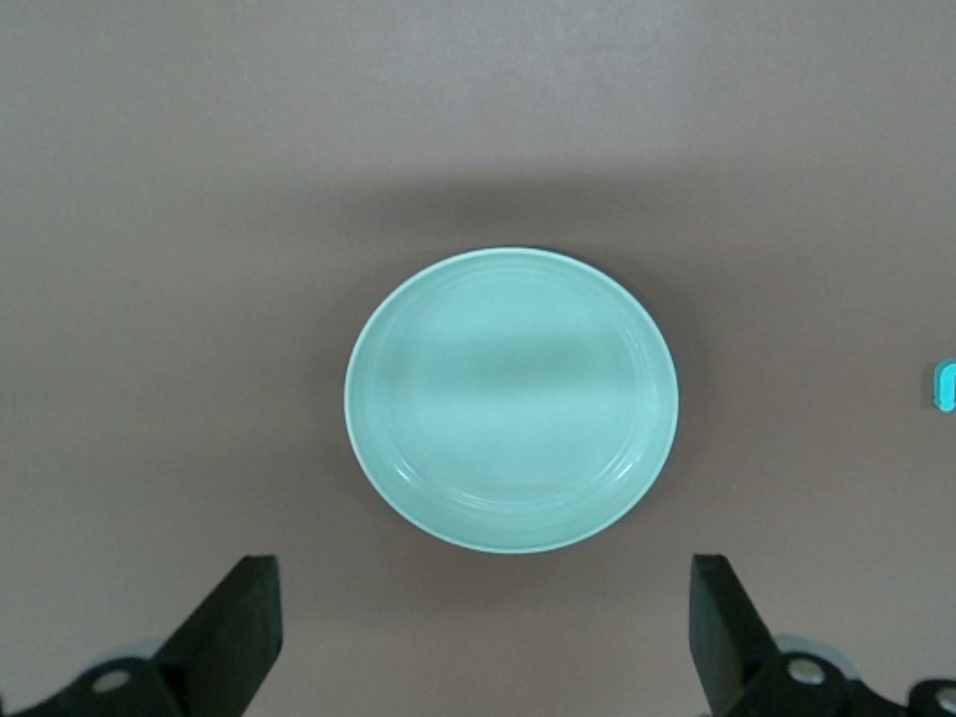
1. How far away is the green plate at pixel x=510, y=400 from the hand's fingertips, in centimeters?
roughly 27.2cm
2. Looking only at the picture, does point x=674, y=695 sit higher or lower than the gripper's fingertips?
lower
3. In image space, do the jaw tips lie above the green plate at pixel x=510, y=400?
no
